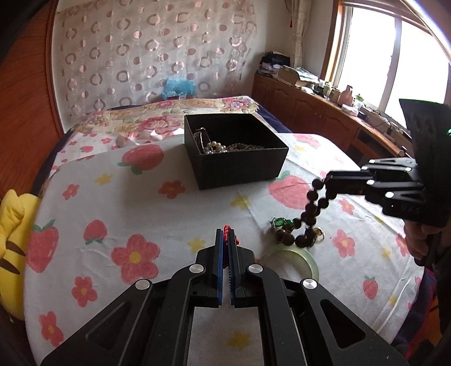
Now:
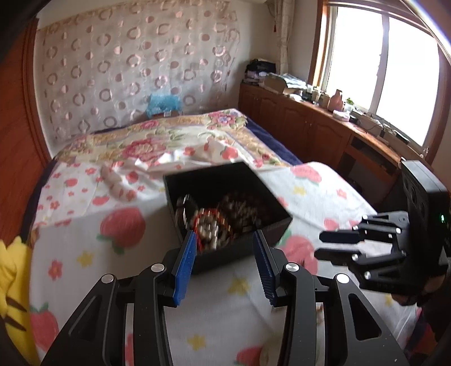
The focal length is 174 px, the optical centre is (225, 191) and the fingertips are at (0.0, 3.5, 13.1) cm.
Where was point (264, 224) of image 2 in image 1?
[266, 148]
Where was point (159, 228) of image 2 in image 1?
[175, 157]
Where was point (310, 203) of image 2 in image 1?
[309, 158]
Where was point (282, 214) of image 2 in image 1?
[282, 145]
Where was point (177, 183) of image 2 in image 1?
[196, 121]
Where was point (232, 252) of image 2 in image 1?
[237, 166]
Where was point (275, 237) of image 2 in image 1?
[275, 161]
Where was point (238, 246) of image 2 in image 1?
[243, 156]
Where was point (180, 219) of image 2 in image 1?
[197, 139]
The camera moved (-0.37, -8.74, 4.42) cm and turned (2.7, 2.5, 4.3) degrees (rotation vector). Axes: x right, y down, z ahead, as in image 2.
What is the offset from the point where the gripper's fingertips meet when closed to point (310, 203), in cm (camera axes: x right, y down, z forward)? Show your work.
In image 1: (309, 158)
Lens distortion: too large to triangulate
Depth by eye ≈ 29.4 cm
Right of the camera ≈ 15.9 cm
Down from the camera ≈ 2.2 cm
From the fingertips = (right, down, depth) − fingertips = (15.9, 2.2, 29.4) − (0.0, 3.5, 13.1) = (15.9, -1.3, 16.3) cm
Would the fingertips close on that exact spot? no
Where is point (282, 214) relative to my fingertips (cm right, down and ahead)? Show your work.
In image 1: (282, 145)
Lens distortion: small
Without the rotation = (282, 145) rotated by (-2.7, -2.5, -4.3) degrees = (270, 150)
Shift in y = 150 − 214 = -64 px
Pixels from centre = 150 − 191 = -41 px
Depth = (focal length × move down − pixels from centre × move ahead) ÷ shift = (174 × (-8.74) − (-41) × 4.42) ÷ (-64) = (-1520.76 − (-181.22)) ÷ (-64) = -1339.54 ÷ (-64) = 20.9 cm
Right of the camera ≈ 7.1 cm
Down from the camera ≈ 2.9 cm
From the fingertips = (right, down, depth) − fingertips = (7.1, 2.9, 20.9) − (0.0, 3.5, 13.1) = (7.1, -0.6, 7.8) cm
Would the fingertips close on that exact spot? no
